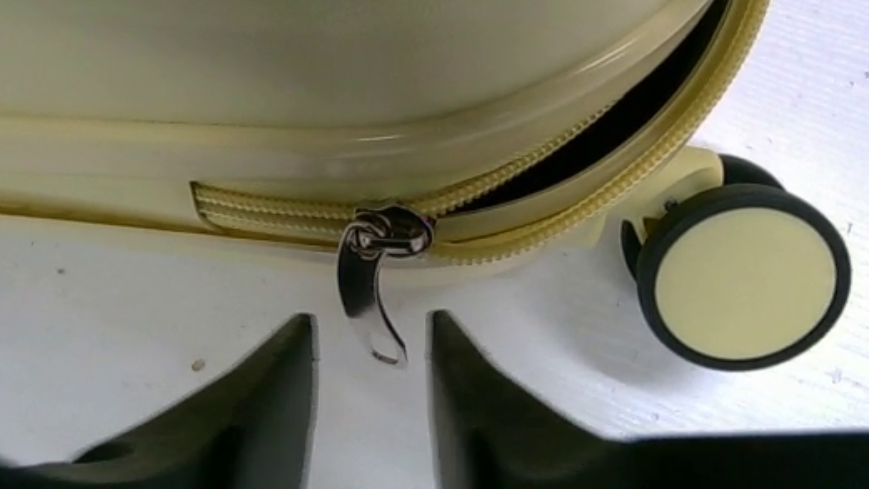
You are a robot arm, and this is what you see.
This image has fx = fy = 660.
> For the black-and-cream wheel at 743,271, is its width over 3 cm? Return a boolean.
True
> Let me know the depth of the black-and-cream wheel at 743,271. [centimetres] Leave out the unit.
18.4
